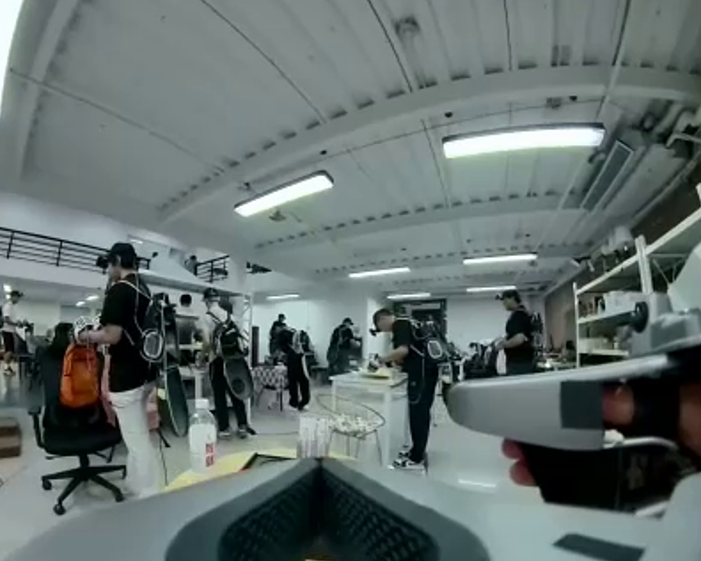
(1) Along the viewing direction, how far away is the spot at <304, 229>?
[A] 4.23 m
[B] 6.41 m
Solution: [A] 4.23 m
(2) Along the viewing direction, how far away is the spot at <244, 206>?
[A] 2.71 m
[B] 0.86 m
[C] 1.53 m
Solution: [A] 2.71 m
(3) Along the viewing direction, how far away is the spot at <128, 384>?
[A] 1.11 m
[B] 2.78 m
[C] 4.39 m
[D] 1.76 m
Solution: [A] 1.11 m
